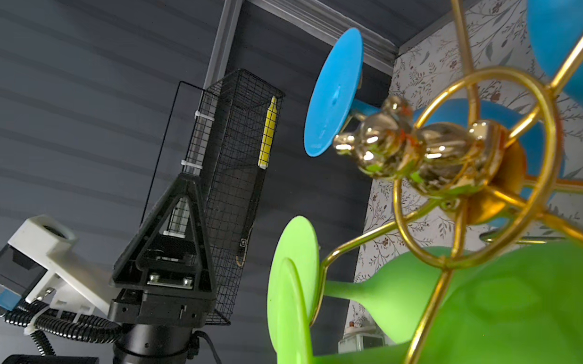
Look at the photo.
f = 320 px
The photo places the point at (258, 69) at a depth of 27.3 inches.
The distance of the point at (503, 57) from the point at (156, 125) is about 23.1 inches.
The point at (266, 60) sits 27.6 inches from the camera.
From where the picture was taken, the point at (173, 213) is about 9.2 inches away.
For the point at (503, 57) versus the point at (132, 21), the deeper object is the point at (132, 21).
